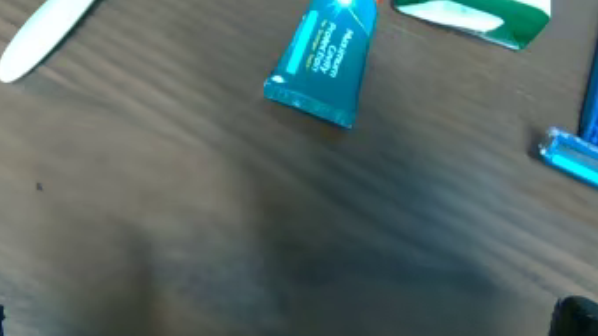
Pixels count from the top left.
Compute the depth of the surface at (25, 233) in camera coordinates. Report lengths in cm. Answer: about 17.3cm
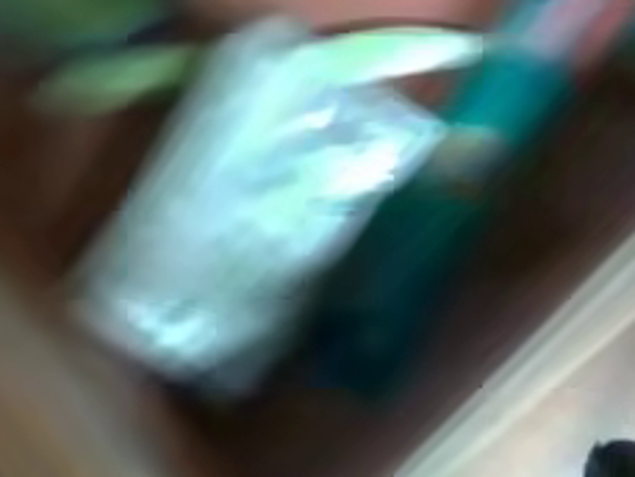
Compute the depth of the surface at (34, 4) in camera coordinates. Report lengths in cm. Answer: about 19.8cm
